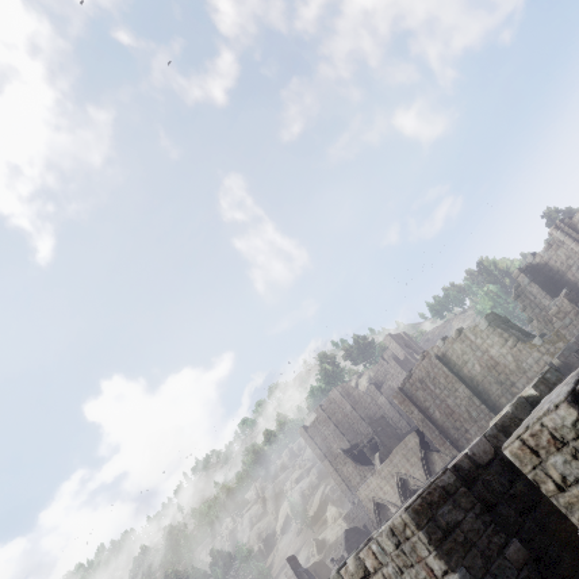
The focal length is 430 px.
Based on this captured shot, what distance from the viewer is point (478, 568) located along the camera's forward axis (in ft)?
22.8

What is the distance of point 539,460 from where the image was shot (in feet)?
16.7

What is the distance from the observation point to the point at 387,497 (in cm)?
3840

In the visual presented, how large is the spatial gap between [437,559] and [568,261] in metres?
30.9

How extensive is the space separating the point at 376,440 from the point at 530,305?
26.3 meters

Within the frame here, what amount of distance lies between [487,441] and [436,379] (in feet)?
79.1

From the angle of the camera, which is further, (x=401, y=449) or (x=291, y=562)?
(x=291, y=562)

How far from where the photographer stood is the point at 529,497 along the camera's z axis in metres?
8.35

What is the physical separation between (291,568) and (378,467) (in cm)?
1477

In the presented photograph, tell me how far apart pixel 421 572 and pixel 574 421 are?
436 cm

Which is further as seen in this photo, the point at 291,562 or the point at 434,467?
the point at 291,562

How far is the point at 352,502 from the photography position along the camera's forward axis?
60816 millimetres

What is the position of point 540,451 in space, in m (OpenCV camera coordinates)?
(2.87, 1.81, 5.02)

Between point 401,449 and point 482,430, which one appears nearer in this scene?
point 482,430

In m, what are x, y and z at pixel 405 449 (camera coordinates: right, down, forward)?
(9.50, 12.81, 36.09)

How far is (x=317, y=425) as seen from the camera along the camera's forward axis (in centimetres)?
6803

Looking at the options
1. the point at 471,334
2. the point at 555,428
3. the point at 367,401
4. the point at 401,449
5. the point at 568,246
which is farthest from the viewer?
the point at 367,401

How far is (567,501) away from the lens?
4.99 meters

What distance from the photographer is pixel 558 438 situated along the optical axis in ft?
15.7

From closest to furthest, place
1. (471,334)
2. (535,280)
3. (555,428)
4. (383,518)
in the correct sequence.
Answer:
(555,428) → (471,334) → (535,280) → (383,518)

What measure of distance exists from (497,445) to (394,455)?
99.6 ft

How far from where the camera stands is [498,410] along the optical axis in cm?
2868

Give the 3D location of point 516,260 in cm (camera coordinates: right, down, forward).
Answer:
(3439, -456, 6434)
